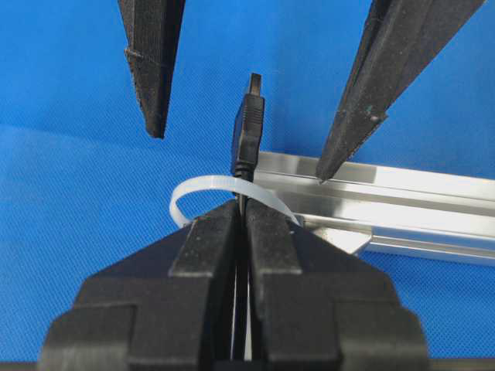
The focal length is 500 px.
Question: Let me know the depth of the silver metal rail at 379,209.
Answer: The range from the camera to the silver metal rail at 379,209 is 8.2 in.

